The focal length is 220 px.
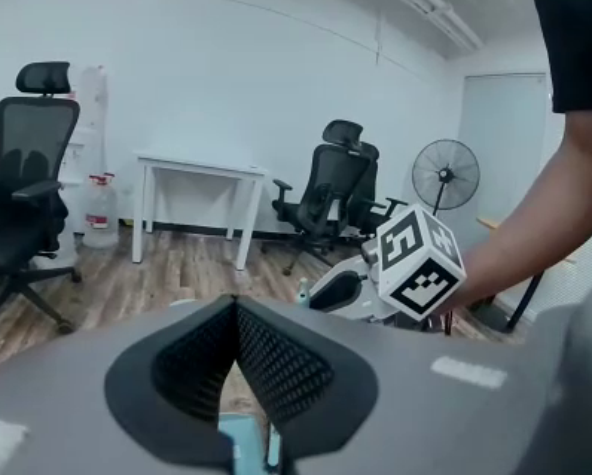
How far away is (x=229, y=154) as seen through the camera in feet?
5.740

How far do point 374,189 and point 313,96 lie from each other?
1141 mm

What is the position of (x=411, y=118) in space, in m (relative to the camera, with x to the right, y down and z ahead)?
(1.441, -1.321, 2.426)

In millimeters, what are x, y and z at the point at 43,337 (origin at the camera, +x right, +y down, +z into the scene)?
(-1030, 523, 577)

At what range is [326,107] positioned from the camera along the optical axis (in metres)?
1.936

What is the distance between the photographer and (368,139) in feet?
7.458

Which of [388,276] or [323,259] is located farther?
[323,259]

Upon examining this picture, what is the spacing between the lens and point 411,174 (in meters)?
2.752

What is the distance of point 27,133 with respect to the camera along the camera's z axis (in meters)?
0.486

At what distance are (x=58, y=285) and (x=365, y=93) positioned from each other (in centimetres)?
298.1

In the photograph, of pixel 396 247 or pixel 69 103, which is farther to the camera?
pixel 69 103

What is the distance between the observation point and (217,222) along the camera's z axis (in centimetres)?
197.7

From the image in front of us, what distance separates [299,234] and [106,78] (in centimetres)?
231.3

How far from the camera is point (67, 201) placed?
3.581 ft

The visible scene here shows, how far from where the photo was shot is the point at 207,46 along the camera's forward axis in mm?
1274

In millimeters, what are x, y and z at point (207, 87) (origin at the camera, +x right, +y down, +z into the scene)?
(-654, -1194, 1424)

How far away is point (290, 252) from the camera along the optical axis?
217.9 centimetres

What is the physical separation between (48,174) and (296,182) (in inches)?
75.84

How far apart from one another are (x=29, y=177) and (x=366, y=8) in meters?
3.196

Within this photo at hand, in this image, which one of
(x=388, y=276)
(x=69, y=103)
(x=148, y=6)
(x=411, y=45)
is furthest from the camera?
(x=411, y=45)

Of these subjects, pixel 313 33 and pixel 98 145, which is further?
pixel 313 33

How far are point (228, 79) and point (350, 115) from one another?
4.082 feet

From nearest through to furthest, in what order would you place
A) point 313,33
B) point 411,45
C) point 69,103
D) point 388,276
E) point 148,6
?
point 388,276 → point 69,103 → point 148,6 → point 313,33 → point 411,45
